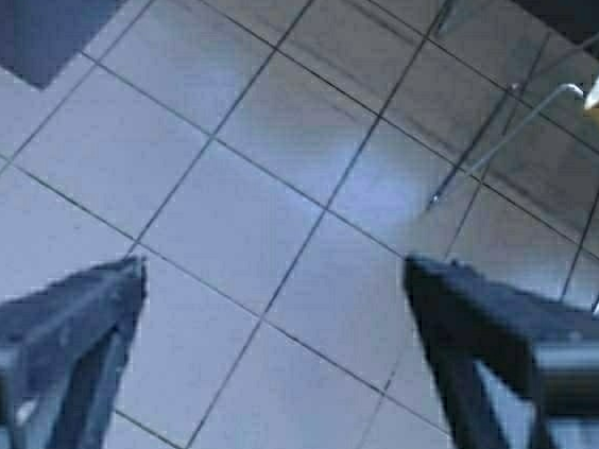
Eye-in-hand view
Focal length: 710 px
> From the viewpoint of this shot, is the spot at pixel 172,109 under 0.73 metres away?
no
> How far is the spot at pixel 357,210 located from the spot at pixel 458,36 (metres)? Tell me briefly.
Roughly 0.53 metres.
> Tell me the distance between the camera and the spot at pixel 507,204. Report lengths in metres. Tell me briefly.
Depth: 1.55 metres.
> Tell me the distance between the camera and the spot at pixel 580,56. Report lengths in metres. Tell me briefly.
1.74 metres, roughly.
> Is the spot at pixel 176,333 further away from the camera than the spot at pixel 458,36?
no
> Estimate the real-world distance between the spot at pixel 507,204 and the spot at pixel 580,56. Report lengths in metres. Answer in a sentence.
It comes to 0.48 metres.
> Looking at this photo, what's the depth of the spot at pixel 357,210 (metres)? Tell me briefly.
About 1.45 metres from the camera.
